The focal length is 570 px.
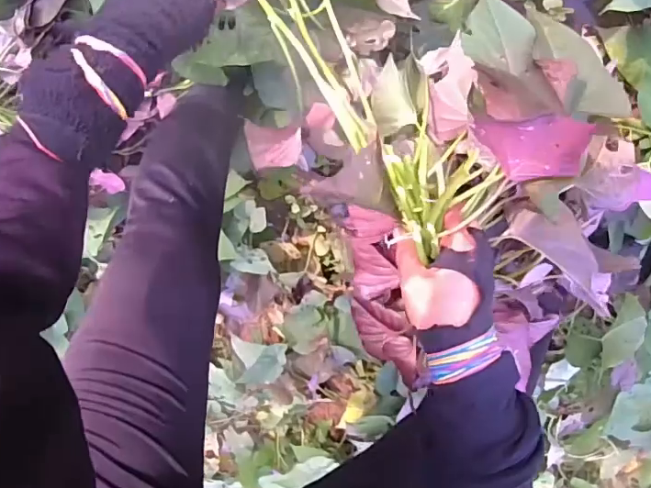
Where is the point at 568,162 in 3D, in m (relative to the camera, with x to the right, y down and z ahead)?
(0.147, -0.051, 0.320)

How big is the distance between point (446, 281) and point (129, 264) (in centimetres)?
28.6

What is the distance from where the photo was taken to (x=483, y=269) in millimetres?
372

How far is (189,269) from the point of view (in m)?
0.507

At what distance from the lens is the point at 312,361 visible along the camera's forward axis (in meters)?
1.090

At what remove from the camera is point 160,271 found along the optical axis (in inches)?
19.09

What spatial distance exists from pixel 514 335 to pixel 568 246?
9.2 centimetres

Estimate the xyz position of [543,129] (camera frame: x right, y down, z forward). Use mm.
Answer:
(128, -69, 314)

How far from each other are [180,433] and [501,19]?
1.390 feet

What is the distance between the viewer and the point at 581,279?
42.4 cm

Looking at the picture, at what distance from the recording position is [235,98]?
0.715 meters

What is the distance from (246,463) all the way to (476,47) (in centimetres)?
134.1

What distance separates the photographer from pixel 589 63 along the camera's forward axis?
381mm

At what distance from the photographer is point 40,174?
0.957 feet

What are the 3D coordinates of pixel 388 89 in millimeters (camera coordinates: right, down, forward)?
(50, -128, 455)

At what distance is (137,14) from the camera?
0.347 metres
